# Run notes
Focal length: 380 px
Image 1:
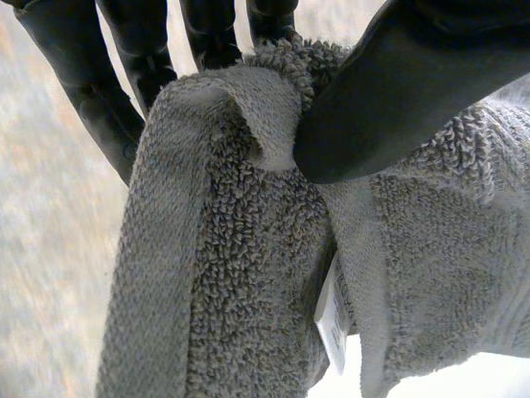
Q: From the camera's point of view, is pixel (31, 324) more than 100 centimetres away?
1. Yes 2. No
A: 2
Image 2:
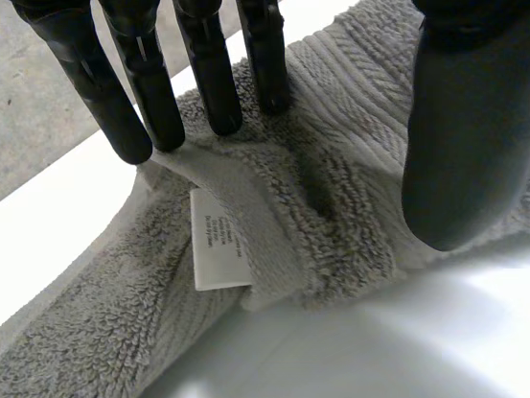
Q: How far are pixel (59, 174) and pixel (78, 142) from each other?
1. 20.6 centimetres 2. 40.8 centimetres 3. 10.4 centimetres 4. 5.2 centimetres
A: 3
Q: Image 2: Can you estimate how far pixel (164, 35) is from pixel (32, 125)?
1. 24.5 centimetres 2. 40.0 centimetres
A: 1
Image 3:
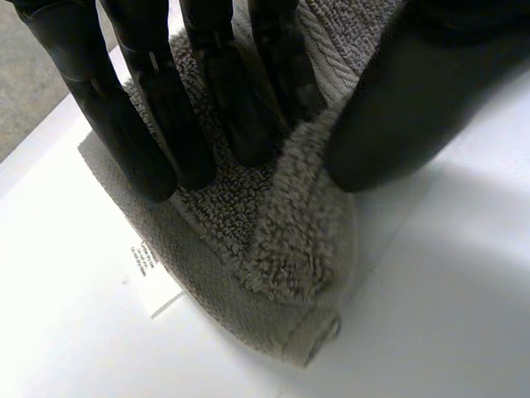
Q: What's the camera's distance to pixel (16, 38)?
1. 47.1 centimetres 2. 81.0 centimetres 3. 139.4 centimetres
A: 1
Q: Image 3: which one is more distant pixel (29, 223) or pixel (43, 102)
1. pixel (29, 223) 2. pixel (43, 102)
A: 2
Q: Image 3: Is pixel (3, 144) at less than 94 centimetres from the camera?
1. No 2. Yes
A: 2
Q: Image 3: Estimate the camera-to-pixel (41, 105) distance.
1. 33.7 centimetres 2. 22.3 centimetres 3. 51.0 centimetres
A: 3
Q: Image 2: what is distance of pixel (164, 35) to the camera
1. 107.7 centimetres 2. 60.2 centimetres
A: 2
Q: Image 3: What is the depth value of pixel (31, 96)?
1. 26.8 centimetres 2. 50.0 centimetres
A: 2
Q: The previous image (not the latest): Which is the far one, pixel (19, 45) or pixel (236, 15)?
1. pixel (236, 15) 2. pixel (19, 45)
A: 1
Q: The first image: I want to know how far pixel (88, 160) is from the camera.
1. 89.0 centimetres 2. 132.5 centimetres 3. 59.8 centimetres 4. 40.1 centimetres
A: 3
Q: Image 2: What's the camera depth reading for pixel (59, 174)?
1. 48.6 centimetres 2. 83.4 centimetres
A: 1
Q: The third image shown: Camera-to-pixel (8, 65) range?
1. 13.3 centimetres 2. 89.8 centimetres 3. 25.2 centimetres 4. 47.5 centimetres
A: 4
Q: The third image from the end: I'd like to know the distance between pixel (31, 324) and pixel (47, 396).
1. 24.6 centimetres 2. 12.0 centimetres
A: 2
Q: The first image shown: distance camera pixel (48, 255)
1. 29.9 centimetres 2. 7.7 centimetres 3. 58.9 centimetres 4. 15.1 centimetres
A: 3
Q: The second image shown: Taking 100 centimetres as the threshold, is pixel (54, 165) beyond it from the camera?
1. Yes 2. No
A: 2
